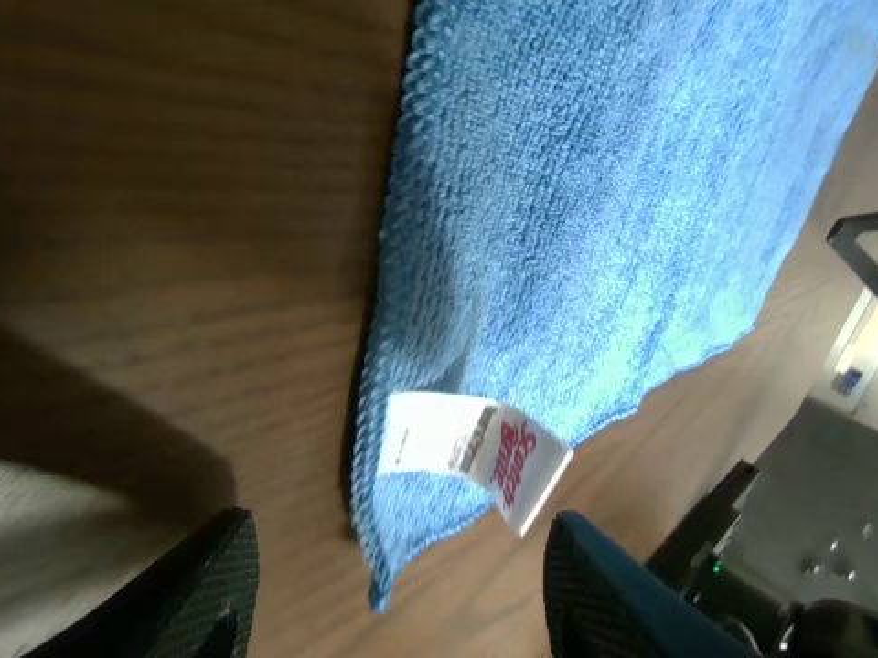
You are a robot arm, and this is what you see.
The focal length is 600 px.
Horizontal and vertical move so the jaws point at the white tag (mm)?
right: 12 / up: 2
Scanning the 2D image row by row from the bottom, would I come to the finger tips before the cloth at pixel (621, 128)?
yes
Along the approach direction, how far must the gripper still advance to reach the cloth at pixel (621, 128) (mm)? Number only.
68
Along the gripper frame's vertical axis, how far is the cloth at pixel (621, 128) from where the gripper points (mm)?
up: 55
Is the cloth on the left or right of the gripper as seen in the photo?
right
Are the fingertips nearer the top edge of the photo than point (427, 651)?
yes
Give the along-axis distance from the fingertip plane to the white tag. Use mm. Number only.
25
